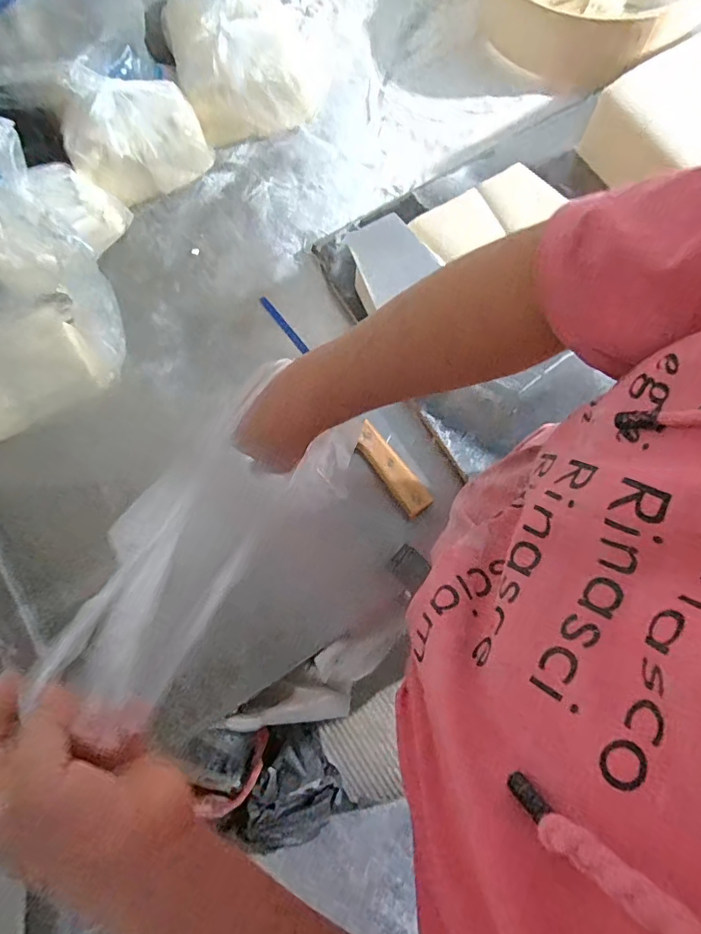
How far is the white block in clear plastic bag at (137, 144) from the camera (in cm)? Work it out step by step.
Edge pixels: (65, 151), (213, 151)
Actual size ~ 18.2 cm
Size in pixels = 213 - 65 = 148 px
Focal length ~ 500 px
Depth = focal length * actual size / size in pixels = 500 * 18.2 / 148 = 61.5 cm
